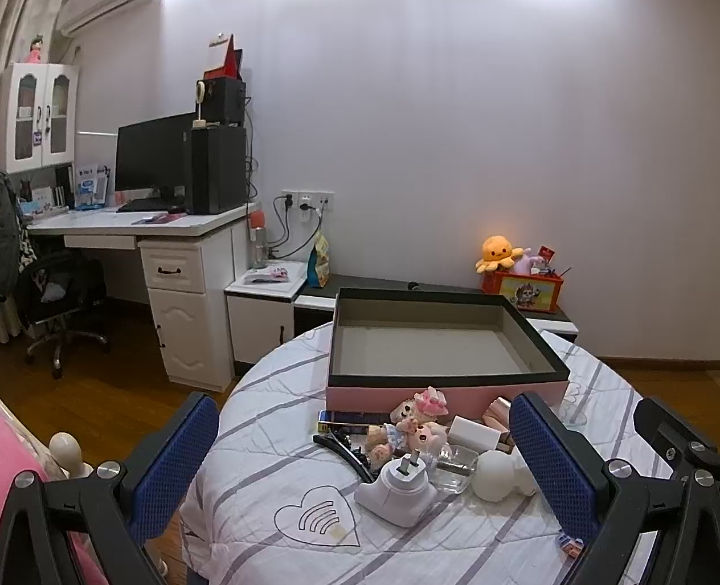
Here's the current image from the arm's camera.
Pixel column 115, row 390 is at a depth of 51.0in.
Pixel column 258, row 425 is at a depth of 13.2in.
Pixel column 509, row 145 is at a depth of 53.9in.
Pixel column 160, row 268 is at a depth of 47.1in.
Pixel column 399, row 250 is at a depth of 63.6in.
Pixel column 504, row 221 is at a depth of 58.9in.
